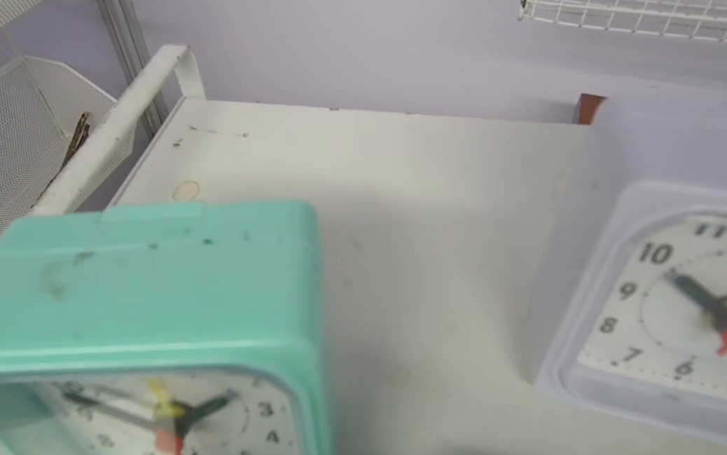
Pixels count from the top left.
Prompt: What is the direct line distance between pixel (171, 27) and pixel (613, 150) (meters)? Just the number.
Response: 0.628

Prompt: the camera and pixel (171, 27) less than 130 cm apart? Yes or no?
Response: Yes.

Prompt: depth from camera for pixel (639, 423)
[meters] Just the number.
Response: 0.118

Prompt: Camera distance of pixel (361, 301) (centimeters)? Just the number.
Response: 14.0

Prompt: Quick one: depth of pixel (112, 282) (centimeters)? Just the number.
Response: 6.8

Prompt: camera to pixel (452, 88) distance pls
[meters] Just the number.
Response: 0.524

